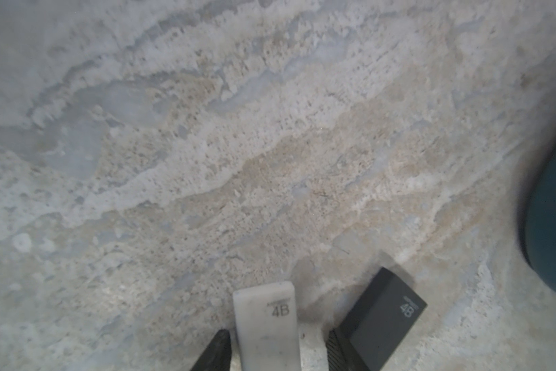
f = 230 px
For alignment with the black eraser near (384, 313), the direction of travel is right.
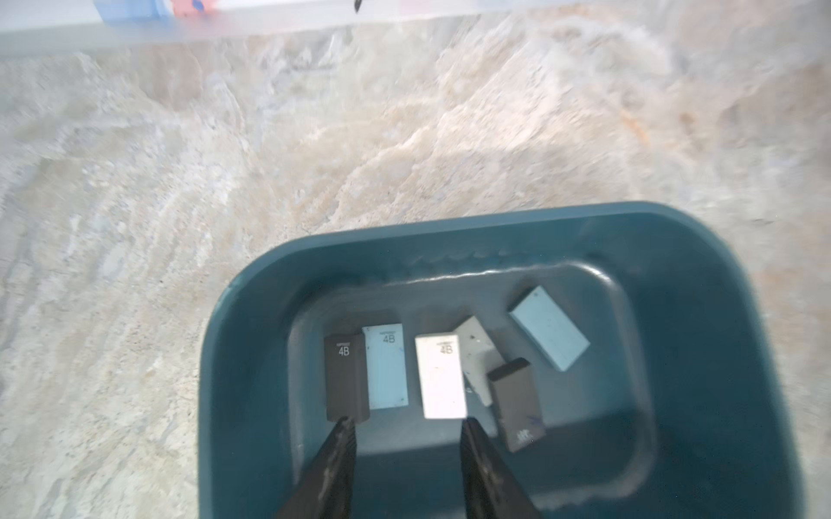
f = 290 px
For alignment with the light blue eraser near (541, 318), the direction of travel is right.
